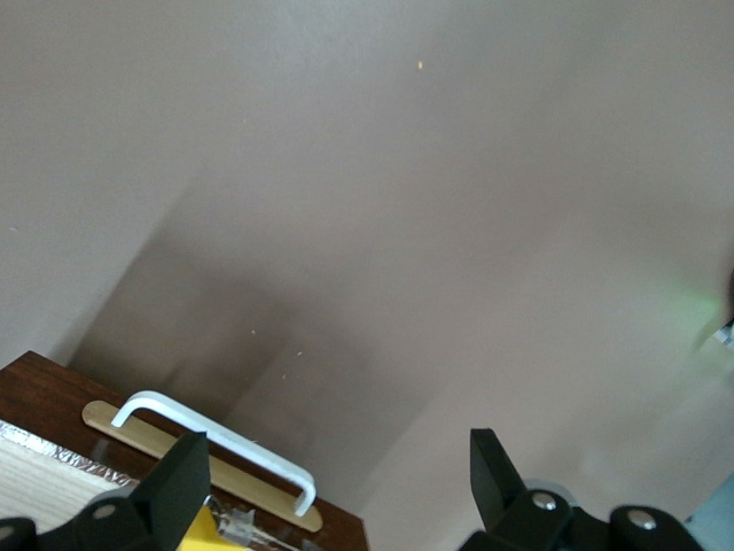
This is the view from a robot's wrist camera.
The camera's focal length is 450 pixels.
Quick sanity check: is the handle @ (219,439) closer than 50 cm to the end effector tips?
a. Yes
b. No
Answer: a
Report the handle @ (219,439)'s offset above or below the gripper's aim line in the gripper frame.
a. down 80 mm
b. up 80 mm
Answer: a
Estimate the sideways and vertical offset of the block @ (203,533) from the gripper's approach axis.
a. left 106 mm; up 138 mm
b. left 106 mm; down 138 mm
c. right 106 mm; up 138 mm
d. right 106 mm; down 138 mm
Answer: b
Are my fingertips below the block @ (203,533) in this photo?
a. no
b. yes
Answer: a
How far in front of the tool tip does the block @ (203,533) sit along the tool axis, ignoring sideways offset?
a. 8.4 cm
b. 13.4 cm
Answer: b
